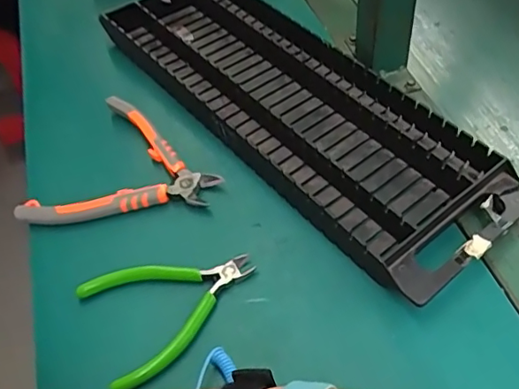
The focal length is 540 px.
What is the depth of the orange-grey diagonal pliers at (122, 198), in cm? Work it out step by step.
Edges: (134, 106), (33, 225)
Real size parallel to the image plane ≈ 13.2 cm
Apparent size = √((134 - 33)² + (225 - 106)²) = 156 px
Distance = focal length × real size / apparent size = 540 × 13.2 / 156 = 45.7 cm
